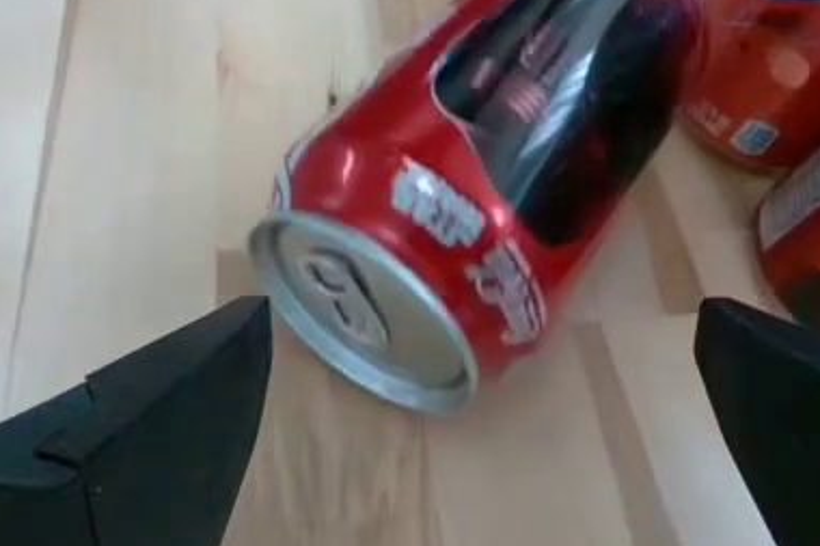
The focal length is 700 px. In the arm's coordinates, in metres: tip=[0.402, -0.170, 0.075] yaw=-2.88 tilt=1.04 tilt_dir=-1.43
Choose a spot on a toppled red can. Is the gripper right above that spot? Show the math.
Toppled red can: at (482, 149)
Spot straight below the gripper: (406, 464)
Offset right in the image ≈ 0.001 m
Offset up in the image ≈ 0.036 m
Image right, in the arm's axes = (cos(yaw), sin(yaw)) = (cos(-2.88), sin(-2.88)) = (-0.966, -0.259)
Image up, in the arm's axes = (-sin(yaw), cos(yaw)) = (0.259, -0.966)
Move = offset right × image right + offset up × image up = 0.001 × (-0.966, -0.259) + 0.036 × (0.259, -0.966) = (0.008, -0.035) m
Goal = tip + move = (0.402, -0.170) + (0.008, -0.035) = (0.410, -0.205) m
Length of the move = √(0.008² + (-0.035)²) = 0.036 m
Lined up (within 0.02 m)? 0.036 ≥ 0.02, so no
